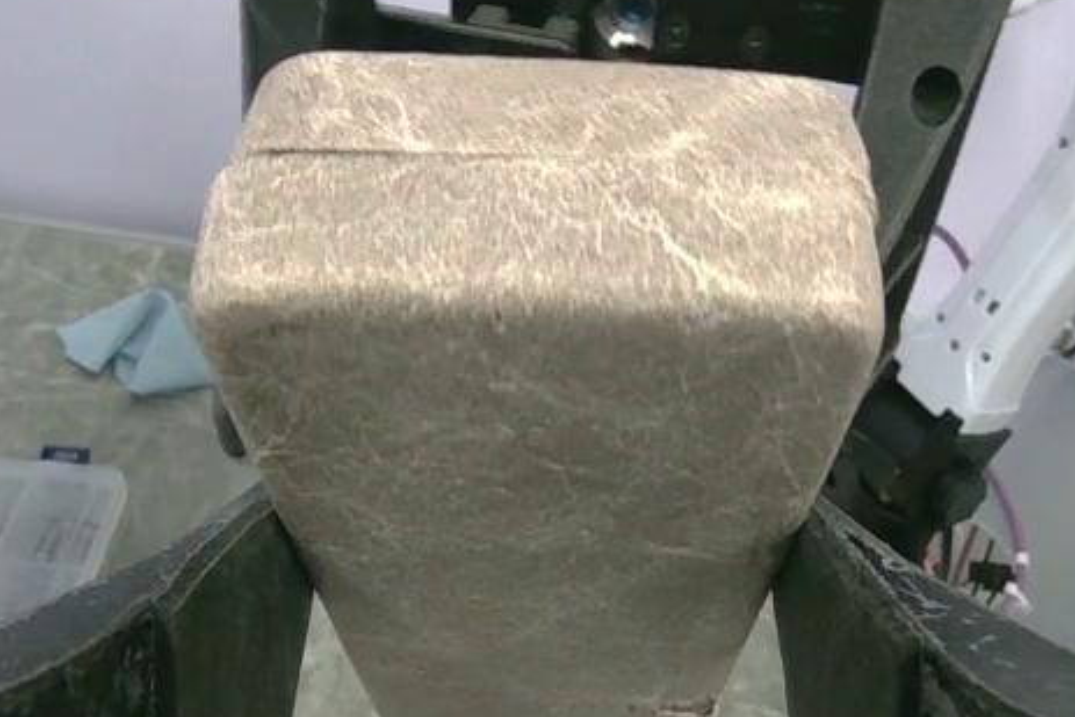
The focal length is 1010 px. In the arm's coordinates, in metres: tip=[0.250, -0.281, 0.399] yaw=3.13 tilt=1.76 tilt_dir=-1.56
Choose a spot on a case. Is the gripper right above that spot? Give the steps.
Case: pixel (539, 418)
Where the gripper would land: (518, 702)
Error right in the image ≈ -0.005 m (measured parallel to the ground, though from here the point appears right of the landing spot)
Error up in the image ≈ -0.029 m (measured parallel to the ground, though from here the point appears above the landing spot)
Image right, in the arm's axes = (cos(yaw), sin(yaw)) = (cos(3.13), sin(3.13)) = (-1.000, 0.012)
Image up, in the arm's axes = (-sin(yaw), cos(yaw)) = (-0.012, -1.000)
Move = error right × image right + error up × image up = -0.005 × (-1.000, 0.012) + (-0.029) × (-0.012, -1.000) = (0.005, 0.029) m
Target = tip + move = (0.250, -0.281) + (0.005, 0.029) = (0.255, -0.252) m
Length of the move = √(0.005² + 0.029²) = 0.029 m
Lined up (within 0.02 m)? 0.029 ≥ 0.02, so no
